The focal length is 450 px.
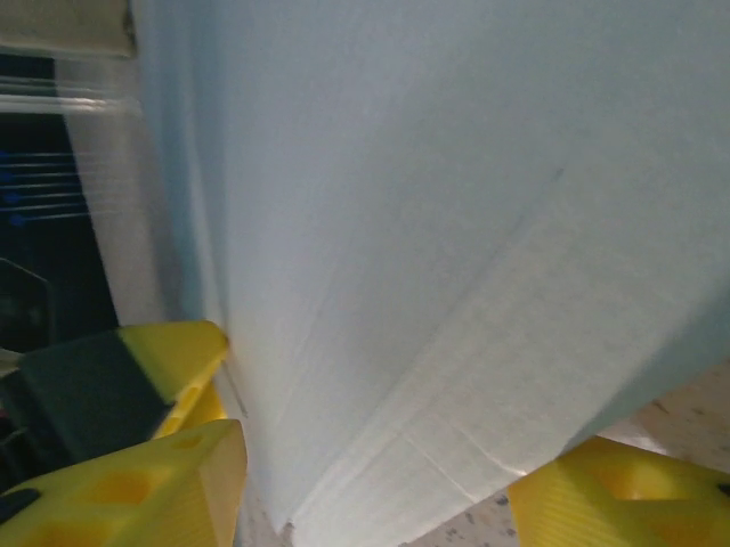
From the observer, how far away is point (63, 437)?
0.146 m

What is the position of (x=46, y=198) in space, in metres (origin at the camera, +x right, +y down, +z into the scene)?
(-0.510, -0.126, 0.703)

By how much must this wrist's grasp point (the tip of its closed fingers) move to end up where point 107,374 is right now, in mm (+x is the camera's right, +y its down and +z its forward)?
(-92, -1, 62)

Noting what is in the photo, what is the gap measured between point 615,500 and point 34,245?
0.823m

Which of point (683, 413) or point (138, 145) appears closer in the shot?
point (683, 413)

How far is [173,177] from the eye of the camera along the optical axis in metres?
0.305

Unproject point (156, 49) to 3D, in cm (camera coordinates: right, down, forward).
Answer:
(-13.6, -14.8, 28.6)

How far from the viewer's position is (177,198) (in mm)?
307

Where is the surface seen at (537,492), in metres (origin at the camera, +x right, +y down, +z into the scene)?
(0.030, 0.038, 0.078)

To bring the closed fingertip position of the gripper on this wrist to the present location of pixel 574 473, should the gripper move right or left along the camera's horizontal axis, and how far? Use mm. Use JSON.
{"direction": "right", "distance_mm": 31}

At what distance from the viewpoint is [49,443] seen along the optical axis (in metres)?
0.149

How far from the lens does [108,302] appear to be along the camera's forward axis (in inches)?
27.88

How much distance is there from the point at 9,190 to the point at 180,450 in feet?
2.659

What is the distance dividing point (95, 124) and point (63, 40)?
237 mm

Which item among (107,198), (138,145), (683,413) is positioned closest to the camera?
(683,413)

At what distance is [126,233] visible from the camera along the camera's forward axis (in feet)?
1.578

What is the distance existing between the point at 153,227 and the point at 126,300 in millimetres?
233

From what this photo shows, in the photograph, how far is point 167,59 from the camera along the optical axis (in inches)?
10.74

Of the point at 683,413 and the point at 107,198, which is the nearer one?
the point at 683,413

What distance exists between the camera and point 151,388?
15.5 cm

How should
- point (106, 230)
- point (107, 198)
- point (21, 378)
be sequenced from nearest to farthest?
point (21, 378), point (107, 198), point (106, 230)

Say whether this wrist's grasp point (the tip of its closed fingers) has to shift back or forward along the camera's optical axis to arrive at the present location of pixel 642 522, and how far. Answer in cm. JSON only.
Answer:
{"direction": "back", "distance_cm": 3.6}

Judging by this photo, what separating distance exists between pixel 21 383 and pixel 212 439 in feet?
0.384

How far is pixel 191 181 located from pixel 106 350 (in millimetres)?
148

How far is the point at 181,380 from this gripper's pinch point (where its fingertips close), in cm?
9.5

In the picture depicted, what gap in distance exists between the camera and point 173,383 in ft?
0.517
